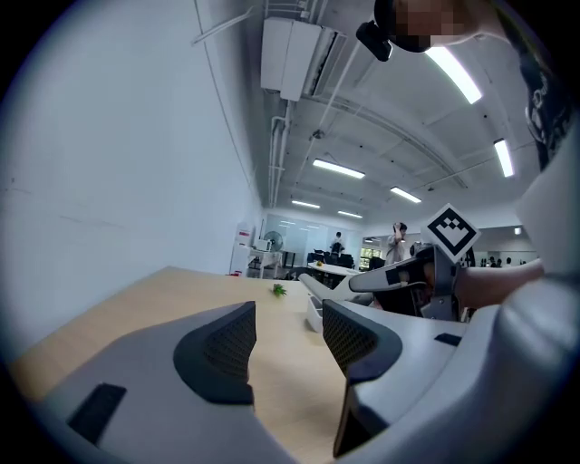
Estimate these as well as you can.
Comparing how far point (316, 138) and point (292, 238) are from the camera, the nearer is point (316, 138).
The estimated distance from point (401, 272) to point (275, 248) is 5.0 meters.
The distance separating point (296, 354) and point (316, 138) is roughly 2.7 meters.
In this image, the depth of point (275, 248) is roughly 5.1 meters.
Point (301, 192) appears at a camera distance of 5.5 meters.
